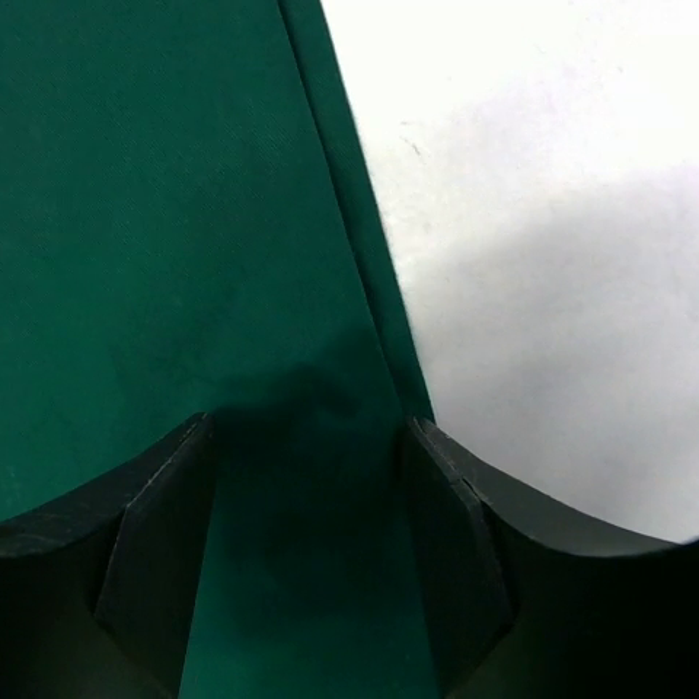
Should the jaws be shifted right to match up with the green cloth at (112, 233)? Reply YES or NO. Answer: NO.
how much further forward from fingertips to the green cloth
(Unit: metres) Answer: Roughly 0.039 metres ahead of the tips.
